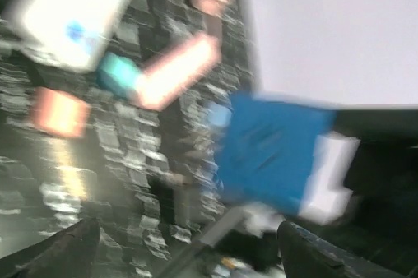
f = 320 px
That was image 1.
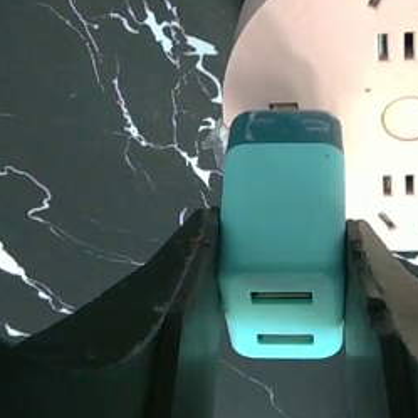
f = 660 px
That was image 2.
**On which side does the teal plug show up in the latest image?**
right

